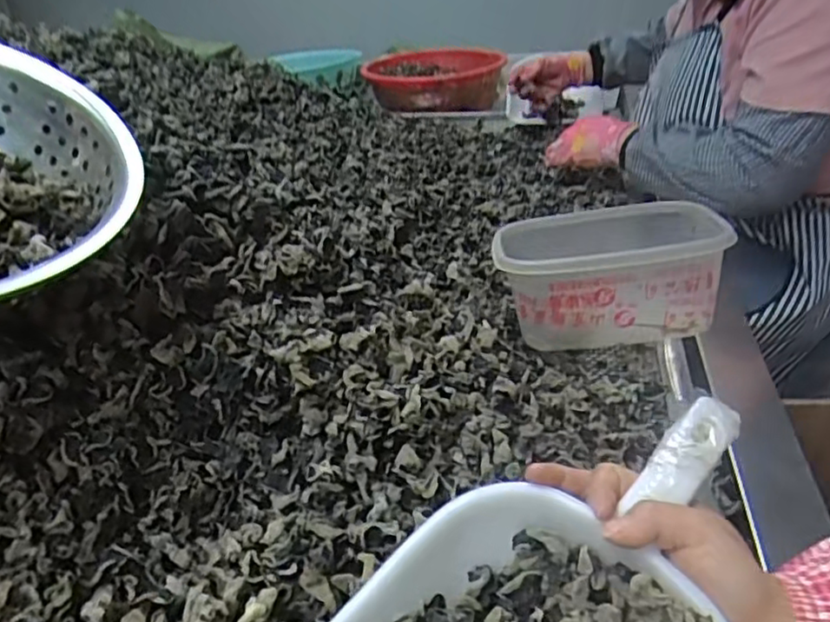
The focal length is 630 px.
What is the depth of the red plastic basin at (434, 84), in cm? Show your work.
Opposite edges: (361, 75), (502, 75)
Real size ~ 32.5 cm
Apparent size = 502 - 361 = 141 px
Depth = focal length * real size / apparent size = 630 * 32.5 / 141 = 145.2 cm
